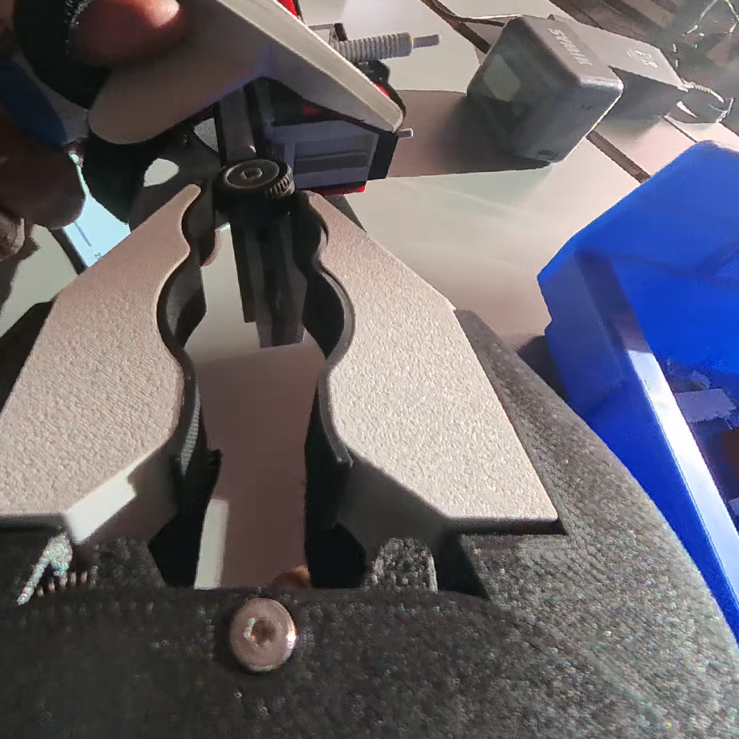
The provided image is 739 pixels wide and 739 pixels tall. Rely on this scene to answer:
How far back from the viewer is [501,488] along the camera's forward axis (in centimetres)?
7.7

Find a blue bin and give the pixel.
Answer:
[672,381]

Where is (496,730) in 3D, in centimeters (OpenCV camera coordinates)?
(0.9, 2.8, 5.5)

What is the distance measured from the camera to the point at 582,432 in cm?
8.6

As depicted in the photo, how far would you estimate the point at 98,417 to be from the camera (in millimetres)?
73

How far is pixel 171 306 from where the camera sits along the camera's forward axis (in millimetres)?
94

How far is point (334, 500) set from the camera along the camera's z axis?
0.266 ft

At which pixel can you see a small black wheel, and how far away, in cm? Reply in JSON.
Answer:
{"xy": [251, 173], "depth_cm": 12.7}

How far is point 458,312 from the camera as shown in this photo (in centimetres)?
10.1

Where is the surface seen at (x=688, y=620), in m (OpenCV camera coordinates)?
(0.031, 0.023, 0.070)

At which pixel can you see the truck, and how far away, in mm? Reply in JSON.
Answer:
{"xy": [323, 150], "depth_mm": 153}

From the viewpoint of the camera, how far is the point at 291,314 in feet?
0.46

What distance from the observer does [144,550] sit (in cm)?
6.1
